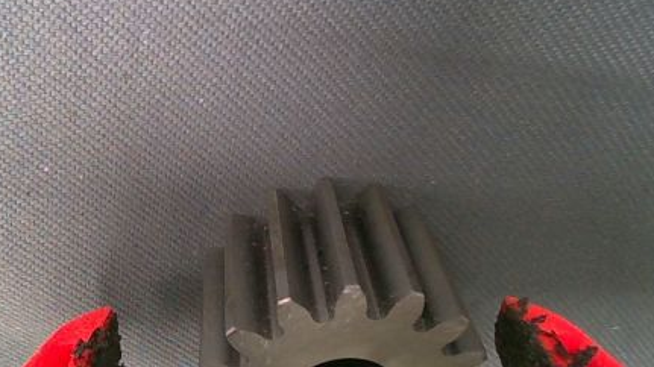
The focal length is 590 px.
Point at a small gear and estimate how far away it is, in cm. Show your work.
Pixel: (334, 357)
Edges: (204, 317), (475, 332)
Size in the image = sqrt((475 - 204)^2 + (332 - 317)^2) = 271 px
Physical size: about 3.9 cm
Distance = focal length * physical size / size in the image = 590 * 3.9 / 271 = 8.5 cm
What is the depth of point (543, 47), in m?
0.086
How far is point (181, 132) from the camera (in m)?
0.090
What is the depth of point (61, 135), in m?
0.088
